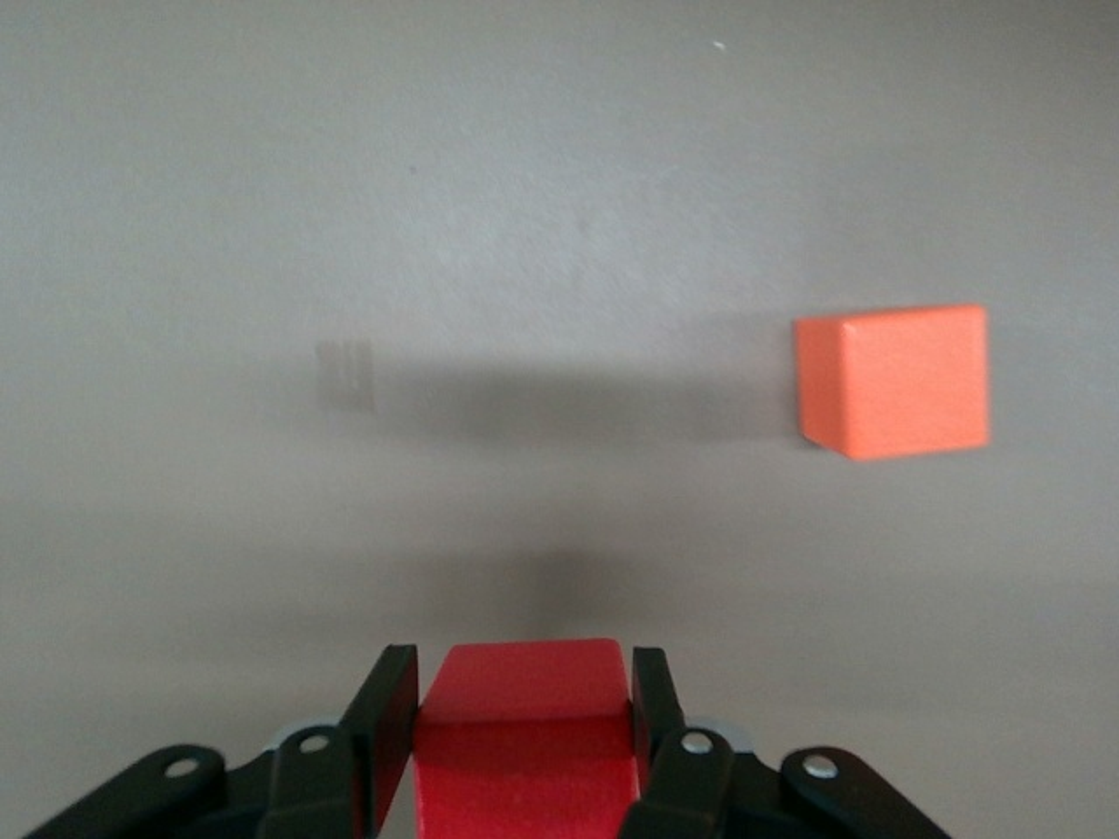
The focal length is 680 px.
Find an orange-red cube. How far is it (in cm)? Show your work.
Location: (892, 380)
Opposite edges: (888, 309), (898, 454)
Span in the image = √((898 - 888)² + (454 - 309)²) = 145 px
Physical span ≈ 5.0 cm
Depth = focal length · physical span / span in the image = 680 · 5.0 / 145 = 23.4 cm
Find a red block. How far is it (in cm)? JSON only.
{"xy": [521, 752], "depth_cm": 14.6}
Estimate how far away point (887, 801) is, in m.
0.098
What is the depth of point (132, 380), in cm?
27.5
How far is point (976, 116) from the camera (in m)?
0.264
